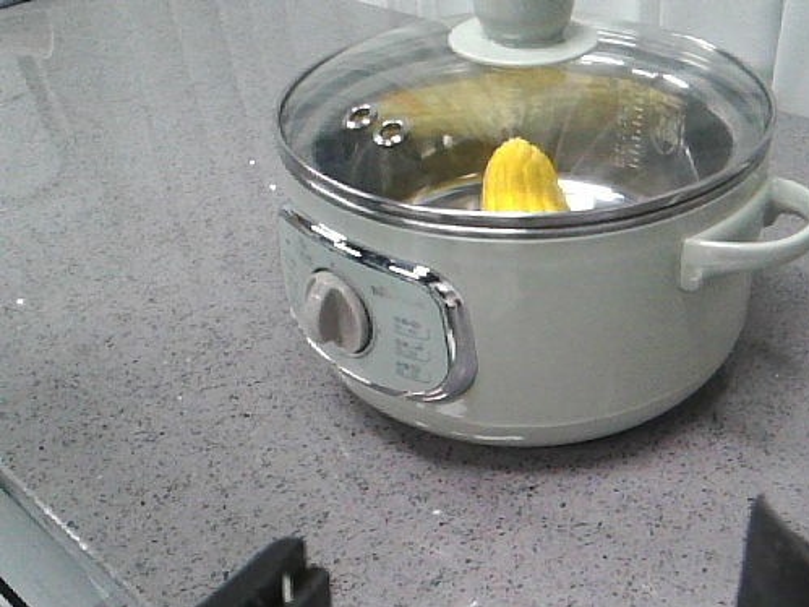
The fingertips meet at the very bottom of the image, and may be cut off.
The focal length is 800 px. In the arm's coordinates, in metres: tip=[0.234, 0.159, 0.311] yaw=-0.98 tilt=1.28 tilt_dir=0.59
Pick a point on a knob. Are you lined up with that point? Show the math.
Knob: pixel (333, 315)
Where the gripper would land if it went straight down: below the picture
Error right in the picture ≈ -0.085 m
Error up in the picture ≈ 0.220 m
Picture right, in the arm's axes = (cos(yaw), sin(yaw)) = (cos(-0.98), sin(-0.98)) = (0.557, -0.830)
Picture up, in the arm's axes = (-sin(yaw), cos(yaw)) = (0.830, 0.557)
Move = error right × picture right + error up × picture up = -0.085 × (0.557, -0.830) + 0.220 × (0.830, 0.557) = (0.135, 0.193) m
Goal = tip + move = (0.234, 0.159) + (0.135, 0.193) = (0.369, 0.352) m
Length of the move = √(0.135² + 0.193²) = 0.236 m
Lined up (within 0.02 m)? 0.236 ≥ 0.02, so no
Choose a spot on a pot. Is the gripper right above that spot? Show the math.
Pot: pixel (506, 328)
Where the gripper would land if it went straight down: below the picture
Error right in the picture ≈ -0.009 m
Error up in the picture ≈ 0.201 m
Picture right, in the arm's axes = (cos(yaw), sin(yaw)) = (cos(-0.98), sin(-0.98)) = (0.557, -0.830)
Picture up, in the arm's axes = (-sin(yaw), cos(yaw)) = (0.830, 0.557)
Move = error right × picture right + error up × picture up = -0.009 × (0.557, -0.830) + 0.201 × (0.830, 0.557) = (0.162, 0.119) m
Goal = tip + move = (0.234, 0.159) + (0.162, 0.119) = (0.396, 0.278) m
Length of the move = √(0.162² + 0.119²) = 0.201 m
Lined up (within 0.02 m)? 0.201 ≥ 0.02, so no
